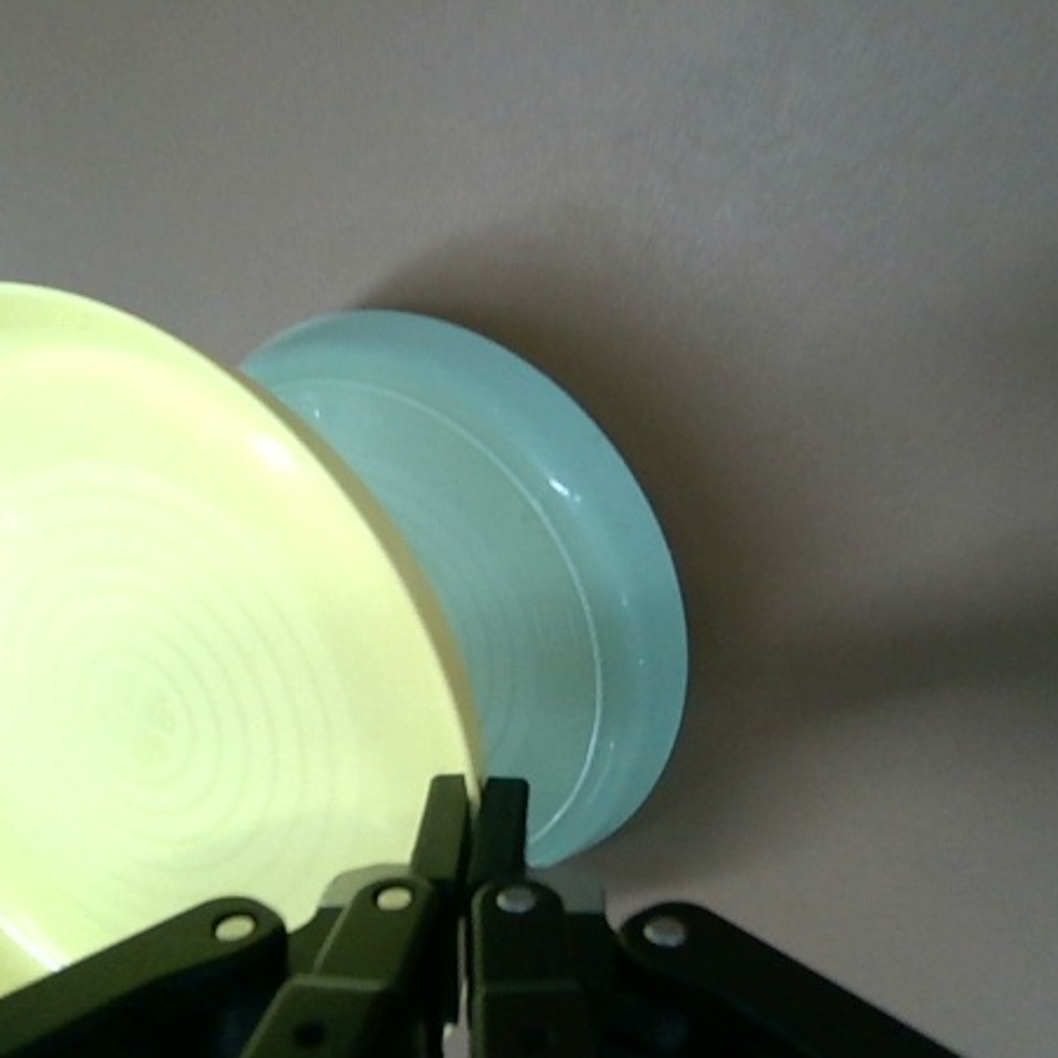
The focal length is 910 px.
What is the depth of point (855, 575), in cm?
21.5
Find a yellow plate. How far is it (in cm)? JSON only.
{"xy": [118, 643], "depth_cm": 18.4}
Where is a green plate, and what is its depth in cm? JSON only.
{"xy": [543, 620], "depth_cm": 23.5}
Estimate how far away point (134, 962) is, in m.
0.104
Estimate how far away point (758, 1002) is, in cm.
9.8
